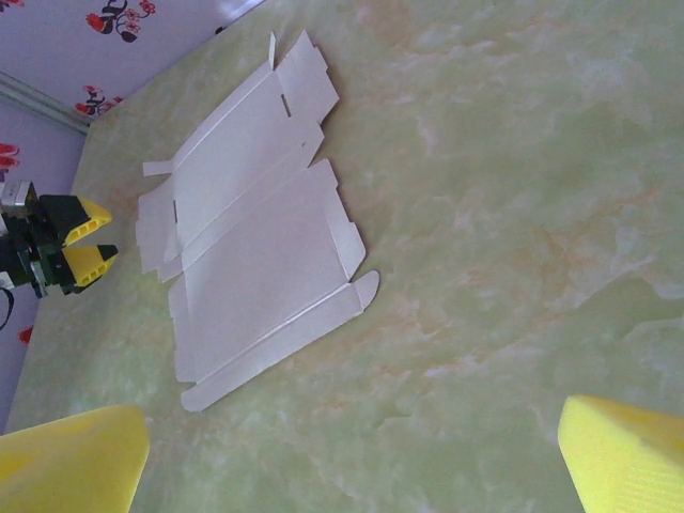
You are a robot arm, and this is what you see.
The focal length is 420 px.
[request] Can you see whether the spot at (174,113) or the spot at (573,344) is farther from the camera? Reply in plain English.
[reply] Checking the spot at (174,113) against the spot at (573,344), the farther from the camera turns out to be the spot at (174,113).
[request] Depth reading at the spot at (150,374)? A rough figure will do. Reply in plain English.
[reply] The distance from the camera to the spot at (150,374) is 45 cm.
[request] What's the depth of the spot at (422,233) in this frame? A rough figure will do. Reply in plain English.
[reply] The depth of the spot at (422,233) is 30 cm.
[request] Which is closer to where the photo was taken from, the spot at (72,29) or the spot at (306,197)? Reply in plain English.
[reply] Between the spot at (72,29) and the spot at (306,197), the one closer to the camera is the spot at (306,197).
[request] What distance is there between the spot at (431,215) and the spot at (150,374)? A rough figure will do. Reply in plain English.
[reply] The real-world distance between the spot at (431,215) and the spot at (150,374) is approximately 35 cm.
[request] I want to know how far the spot at (431,215) is from the camera. A rough figure will do. Reply in plain English.
[reply] The range from the camera to the spot at (431,215) is 30 cm.
[request] If I drew a straight line from the spot at (174,113) to the spot at (422,233), how long would it be? A rough figure will do. Reply in plain English.
[reply] The spot at (174,113) and the spot at (422,233) are 46 cm apart.
[request] How far apart are the spot at (573,344) and the spot at (306,197) in real space, point to point? A rough figure will do. Reply in plain English.
[reply] Taking depth into account, the spot at (573,344) and the spot at (306,197) are 25 cm apart.
